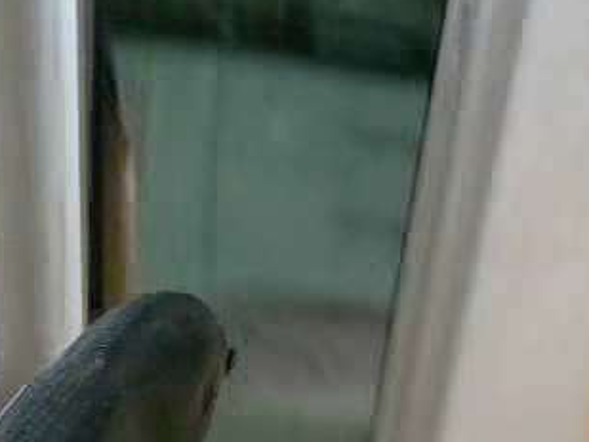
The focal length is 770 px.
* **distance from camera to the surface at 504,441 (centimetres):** 103.8
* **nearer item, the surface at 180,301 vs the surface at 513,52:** surface at 180,301
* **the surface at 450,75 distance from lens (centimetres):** 98.2
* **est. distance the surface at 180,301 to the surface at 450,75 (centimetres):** 93.1
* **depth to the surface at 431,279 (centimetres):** 102.5
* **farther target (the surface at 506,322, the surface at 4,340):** surface at 506,322
